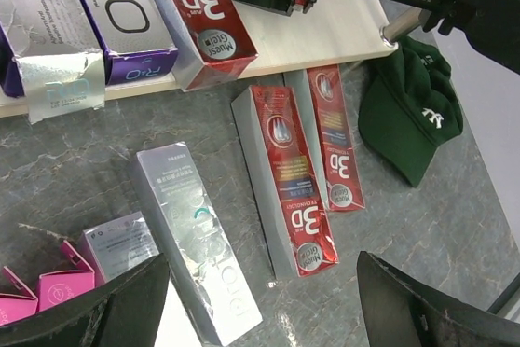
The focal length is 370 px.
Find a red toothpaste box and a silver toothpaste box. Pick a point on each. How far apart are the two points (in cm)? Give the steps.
Red toothpaste box: at (296, 229), depth ≈ 36.1 cm
Silver toothpaste box: at (181, 217), depth ≈ 29.4 cm
Gap across the image ≈ 9.9 cm
Depth gap = 36.1 - 29.4 = 6.7 cm
Straight-line distance = √(gap across the image² + depth gap²) = √(9.9² + 6.7²) = 12.0 cm
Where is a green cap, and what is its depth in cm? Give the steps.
Pixel: (411, 112)
Edges: (377, 73), (449, 139)
Size in the image = √((449 - 377)² + (139 - 73)²) = 98 px
True size ≈ 14.3 cm
Distance = focal length × true size / size in the image = 370 × 14.3 / 98 = 54.0 cm
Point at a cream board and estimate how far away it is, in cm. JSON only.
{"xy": [338, 33], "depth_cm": 42.4}
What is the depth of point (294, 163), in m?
0.375
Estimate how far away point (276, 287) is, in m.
0.374
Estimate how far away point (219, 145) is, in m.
0.374
